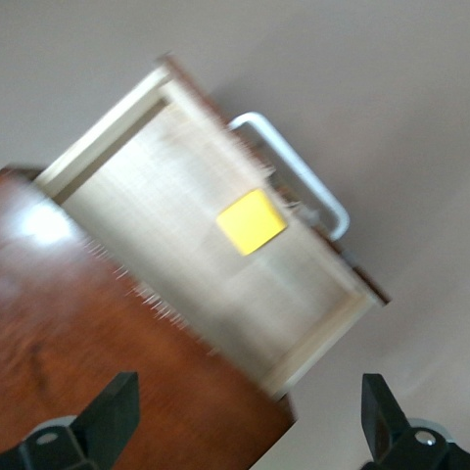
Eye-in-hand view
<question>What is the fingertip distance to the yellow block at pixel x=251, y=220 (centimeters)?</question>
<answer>About 23.0 centimeters</answer>
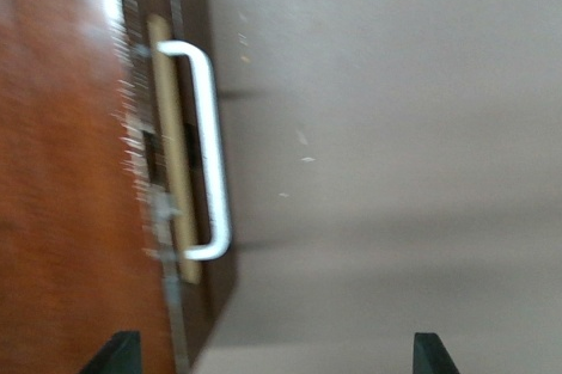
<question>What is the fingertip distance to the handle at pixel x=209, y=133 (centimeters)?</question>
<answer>About 21.2 centimeters</answer>
